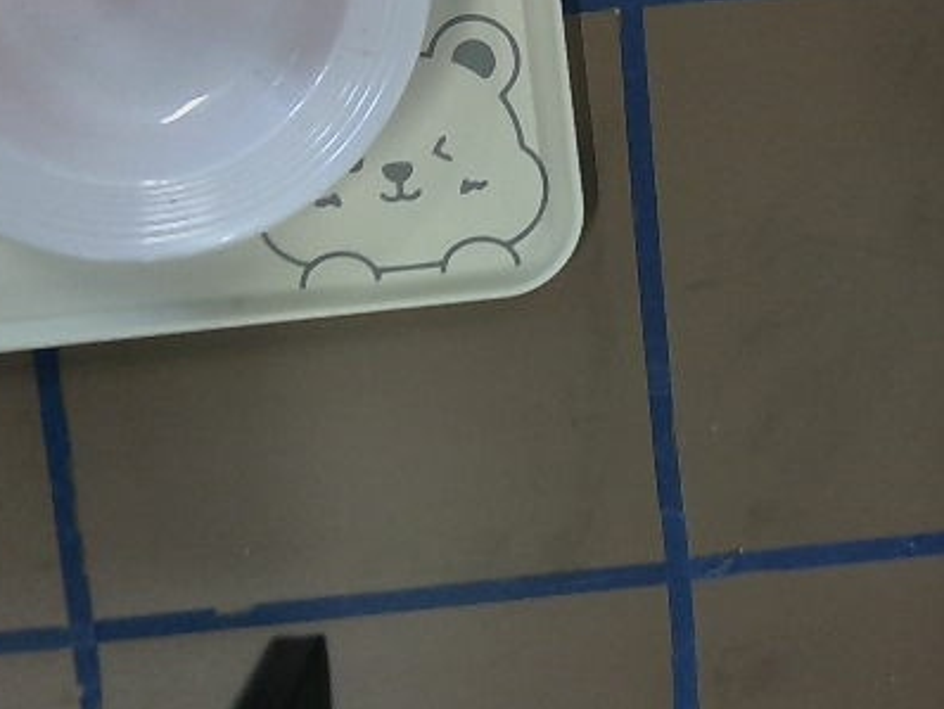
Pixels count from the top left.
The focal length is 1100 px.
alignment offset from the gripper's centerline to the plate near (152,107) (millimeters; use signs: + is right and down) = -179, -91
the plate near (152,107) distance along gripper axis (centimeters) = 28.0
